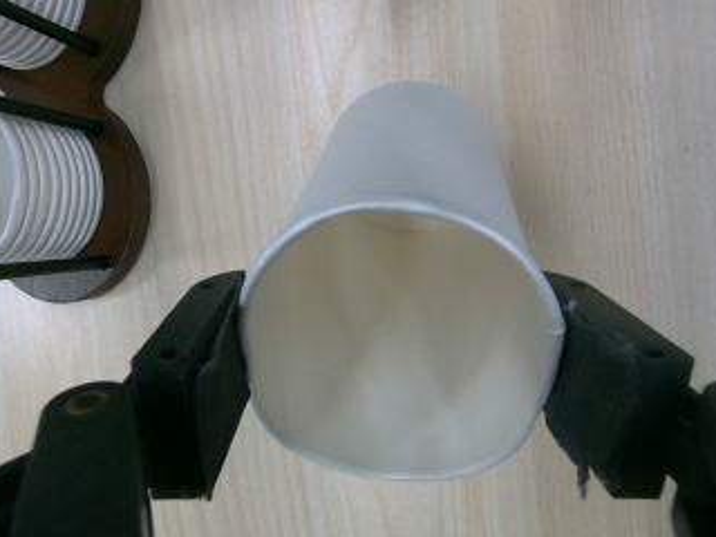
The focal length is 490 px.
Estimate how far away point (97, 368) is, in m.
0.259
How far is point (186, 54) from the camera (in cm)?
22.8
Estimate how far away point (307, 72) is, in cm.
21.1
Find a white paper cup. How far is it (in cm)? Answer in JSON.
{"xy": [403, 323], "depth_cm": 12.2}
